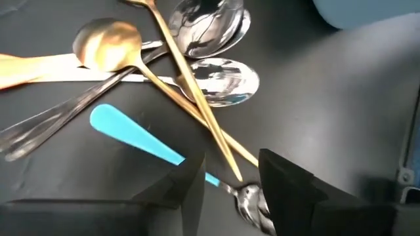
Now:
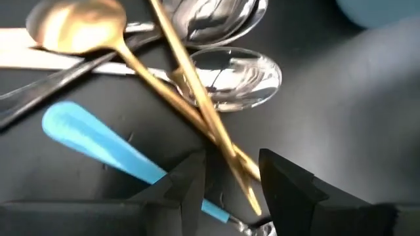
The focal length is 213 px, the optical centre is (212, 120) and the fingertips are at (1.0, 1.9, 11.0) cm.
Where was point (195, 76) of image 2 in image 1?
[193, 81]
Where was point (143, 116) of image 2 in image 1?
[156, 111]
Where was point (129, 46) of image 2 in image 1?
[145, 61]
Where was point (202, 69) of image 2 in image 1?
[198, 75]
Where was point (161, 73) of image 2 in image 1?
[168, 78]
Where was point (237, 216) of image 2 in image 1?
[225, 181]
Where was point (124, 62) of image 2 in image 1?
[142, 74]
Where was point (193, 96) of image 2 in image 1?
[193, 95]
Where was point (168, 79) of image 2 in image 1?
[174, 83]
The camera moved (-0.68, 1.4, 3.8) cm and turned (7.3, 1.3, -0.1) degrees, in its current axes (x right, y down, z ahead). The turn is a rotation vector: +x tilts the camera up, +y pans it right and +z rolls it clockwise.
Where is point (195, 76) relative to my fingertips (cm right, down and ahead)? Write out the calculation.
In image 1: (193, 81)
Lens distortion: small
With the camera's turn undone = (193, 81) rotated by (-7.3, -1.3, 0.1) degrees = (188, 108)
Shift in y = 108 − 76 = 32 px
Pixels from centre = 108 − 120 = -12 px
Depth = (focal length × move down − pixels from centre × move ahead) ÷ shift = (213 × 1.4 − (-12) × 3.8) ÷ 32 = (298.2 − (-45.6)) ÷ 32 = 343.8 ÷ 32 = 10.7 cm
Right of the camera = (x − centre x) × depth ÷ focal length = (195 − 212) × 10.7 ÷ 213 = -0.9 cm
Down from the camera = (y − centre y) × depth ÷ focal length = (76 − 120) × 10.7 ÷ 213 = -2.2 cm
From the fingertips = (right, down, depth) − fingertips = (-0.9, -2.2, 10.7) − (1.0, 1.9, 11.0) = (-1.9, -4.1, -0.3) cm
Between the fingers? no
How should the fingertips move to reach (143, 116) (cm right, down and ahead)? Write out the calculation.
In image 1: (156, 111)
Lens distortion: small
With the camera's turn undone = (156, 111) rotated by (-7.3, -1.3, 0.1) degrees = (151, 138)
Shift in y = 138 − 116 = 22 px
Pixels from centre = 138 − 120 = 18 px
Depth = (focal length × move down − pixels from centre × move ahead) ÷ shift = (213 × 1.4 − 18 × 3.8) ÷ 22 = (298.2 − 68.4) ÷ 22 = 229.8 ÷ 22 = 10.4 cm
Right of the camera = (x − centre x) × depth ÷ focal length = (143 − 212) × 10.4 ÷ 213 = -3.4 cm
Down from the camera = (y − centre y) × depth ÷ focal length = (116 − 120) × 10.4 ÷ 213 = -0.2 cm
From the fingertips = (right, down, depth) − fingertips = (-3.4, -0.2, 10.4) − (1.0, 1.9, 11.0) = (-4.4, -2.1, -0.6) cm
Between the fingers? no
